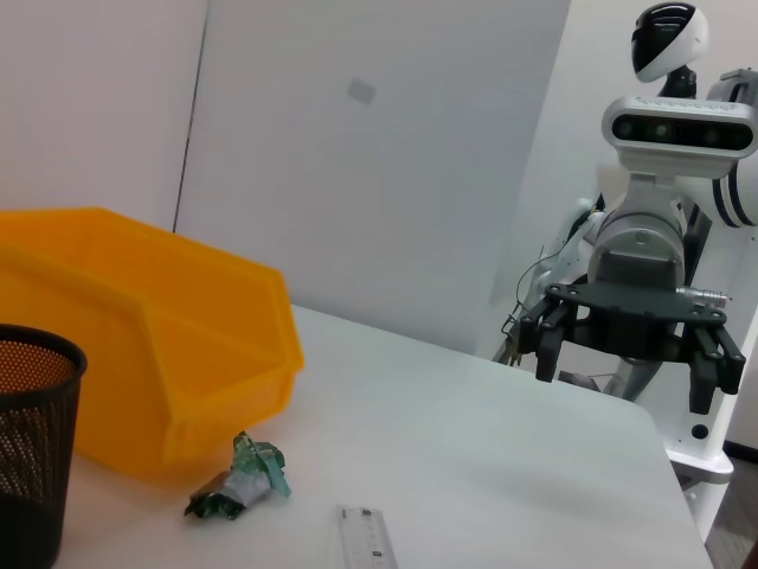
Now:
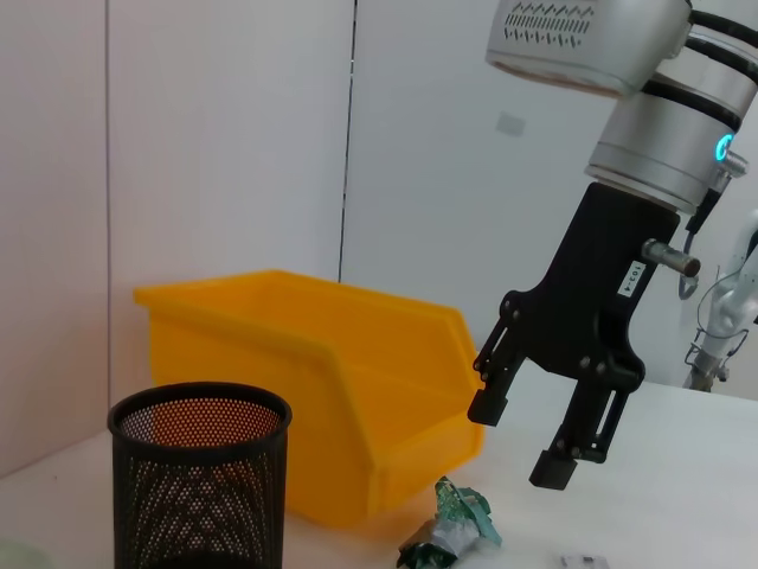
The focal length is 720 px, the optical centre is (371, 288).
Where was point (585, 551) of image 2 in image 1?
[365, 504]
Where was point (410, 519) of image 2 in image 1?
[206, 470]
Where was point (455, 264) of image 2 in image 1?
[293, 221]
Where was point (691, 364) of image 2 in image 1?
[506, 333]
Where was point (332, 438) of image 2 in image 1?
[133, 388]
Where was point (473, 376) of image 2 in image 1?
[286, 336]
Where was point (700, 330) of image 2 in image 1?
[518, 303]
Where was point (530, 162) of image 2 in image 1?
[374, 132]
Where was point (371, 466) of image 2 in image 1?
[169, 418]
